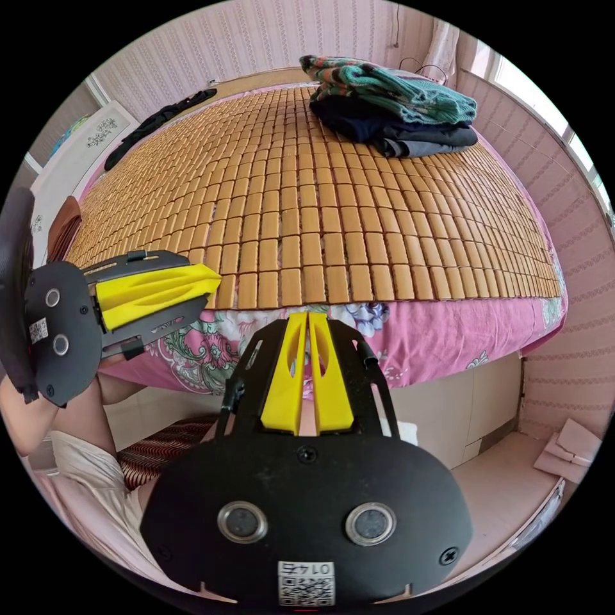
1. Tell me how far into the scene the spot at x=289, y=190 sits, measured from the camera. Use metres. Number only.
0.212
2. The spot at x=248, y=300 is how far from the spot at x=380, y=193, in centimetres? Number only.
22.7
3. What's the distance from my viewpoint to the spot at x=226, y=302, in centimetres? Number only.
19.0
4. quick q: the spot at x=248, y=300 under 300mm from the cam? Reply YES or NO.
YES
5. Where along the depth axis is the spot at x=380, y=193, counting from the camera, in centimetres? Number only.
20.6
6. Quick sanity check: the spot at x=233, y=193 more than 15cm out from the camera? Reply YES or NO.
YES
